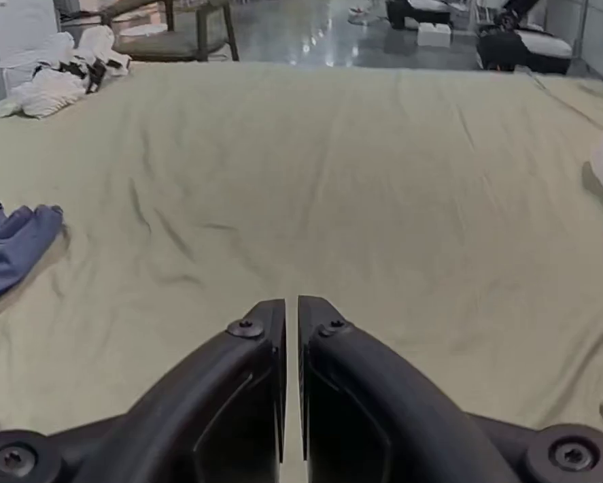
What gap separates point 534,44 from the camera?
2054 mm

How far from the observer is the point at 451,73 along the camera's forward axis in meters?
0.98

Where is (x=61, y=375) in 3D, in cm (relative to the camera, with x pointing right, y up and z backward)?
(-23.0, -14.7, -33.0)

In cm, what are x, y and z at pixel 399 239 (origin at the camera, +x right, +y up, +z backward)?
(12.2, -0.1, -48.1)

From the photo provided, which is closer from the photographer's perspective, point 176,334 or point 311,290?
point 176,334

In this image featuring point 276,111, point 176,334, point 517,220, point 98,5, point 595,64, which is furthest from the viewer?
point 98,5

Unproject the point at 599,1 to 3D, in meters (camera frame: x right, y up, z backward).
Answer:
(2.482, 1.735, -2.078)

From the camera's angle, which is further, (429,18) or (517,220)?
(429,18)

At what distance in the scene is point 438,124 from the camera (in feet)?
2.37

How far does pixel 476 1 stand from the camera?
10.678 ft

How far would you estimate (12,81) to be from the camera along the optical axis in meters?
1.59

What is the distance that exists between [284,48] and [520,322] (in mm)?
3439

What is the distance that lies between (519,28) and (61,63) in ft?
9.18

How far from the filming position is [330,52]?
10.107 ft

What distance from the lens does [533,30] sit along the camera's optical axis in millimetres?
2206

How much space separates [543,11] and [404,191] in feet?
14.27

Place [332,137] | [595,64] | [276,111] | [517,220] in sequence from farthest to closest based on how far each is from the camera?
[595,64], [276,111], [332,137], [517,220]

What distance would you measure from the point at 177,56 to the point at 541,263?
149.8 cm

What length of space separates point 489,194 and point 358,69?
65.1 centimetres

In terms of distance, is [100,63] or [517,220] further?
[100,63]

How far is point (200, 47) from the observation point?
1388mm

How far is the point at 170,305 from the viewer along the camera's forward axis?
1.343ft

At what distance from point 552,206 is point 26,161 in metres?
0.96
